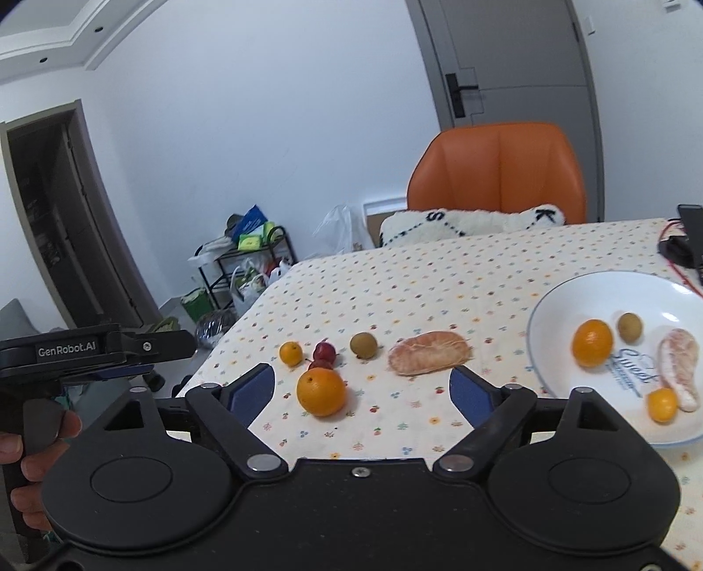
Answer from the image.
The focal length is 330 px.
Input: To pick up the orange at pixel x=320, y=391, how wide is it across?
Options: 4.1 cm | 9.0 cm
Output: 4.1 cm
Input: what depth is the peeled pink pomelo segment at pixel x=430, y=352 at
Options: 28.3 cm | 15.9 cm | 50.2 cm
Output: 28.3 cm
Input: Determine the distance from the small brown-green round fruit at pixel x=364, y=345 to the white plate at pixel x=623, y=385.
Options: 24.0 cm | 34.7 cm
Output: 24.0 cm
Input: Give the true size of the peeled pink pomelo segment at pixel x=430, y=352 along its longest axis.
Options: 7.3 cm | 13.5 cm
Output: 7.3 cm
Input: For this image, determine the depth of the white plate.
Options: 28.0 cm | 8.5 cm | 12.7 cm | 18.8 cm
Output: 18.8 cm
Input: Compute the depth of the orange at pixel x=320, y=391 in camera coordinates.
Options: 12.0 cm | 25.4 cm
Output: 25.4 cm
